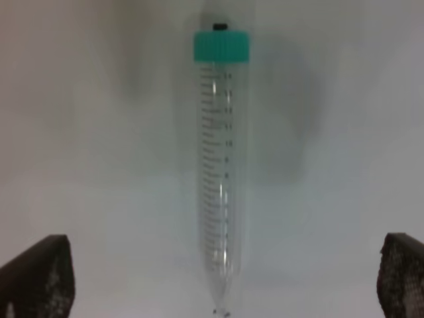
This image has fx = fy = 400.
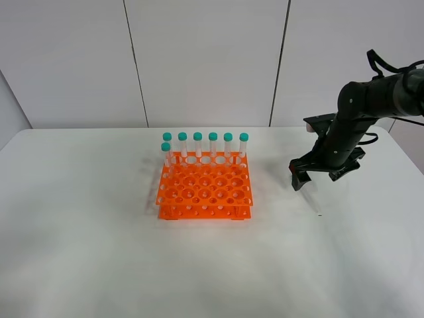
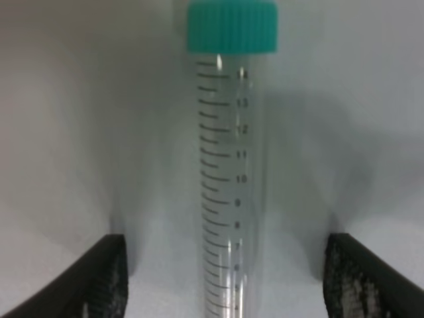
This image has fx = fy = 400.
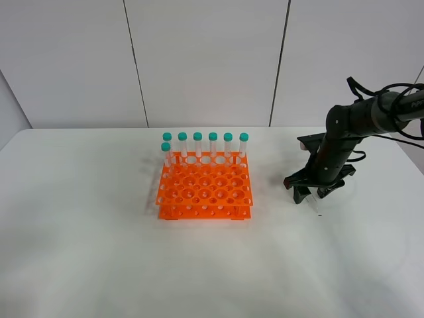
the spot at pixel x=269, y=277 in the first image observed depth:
19.0 cm.
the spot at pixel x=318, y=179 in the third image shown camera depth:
12.1 cm.
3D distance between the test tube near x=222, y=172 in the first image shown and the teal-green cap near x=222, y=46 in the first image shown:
5.4 cm.
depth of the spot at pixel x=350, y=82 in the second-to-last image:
11.4 cm.
